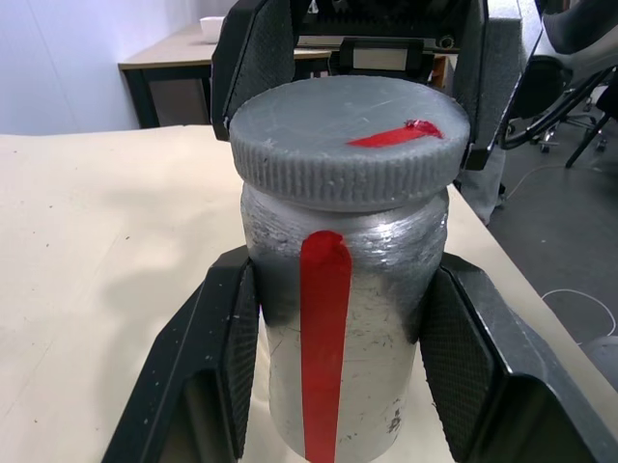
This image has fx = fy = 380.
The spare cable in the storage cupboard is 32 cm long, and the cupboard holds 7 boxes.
**Question:** Find the depth of the spot at (303, 395). (Unit: centimetres)
**Answer:** 9.1 cm

**Question:** Answer this for the image: the spot at (503, 275) closer to the camera than the spot at (357, 392)? Answer yes or no.
**Answer:** no

**Question:** Work out how far the jar located at (338, 318) is from the camera's viewpoint. (Unit: centimetres)
**Answer:** 7.5 cm

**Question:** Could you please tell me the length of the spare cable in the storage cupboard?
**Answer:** 32 cm

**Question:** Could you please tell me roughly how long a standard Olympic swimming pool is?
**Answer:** An Olympic swimming pool is 50 metres long.

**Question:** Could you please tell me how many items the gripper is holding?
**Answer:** The gripper is holding one item.

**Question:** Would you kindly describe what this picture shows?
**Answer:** A black gripper is holding a silvery jar with a grey ridged lid and red tape on it, above a pale table in a room with a grey floor.

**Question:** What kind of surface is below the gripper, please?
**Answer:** It is a pale, cream-coloured tabletop with a few marks on it.

**Question:** Give me the range from the camera to the spot at (148, 247). (Unit: centimetres)
**Answer:** 38.7 cm

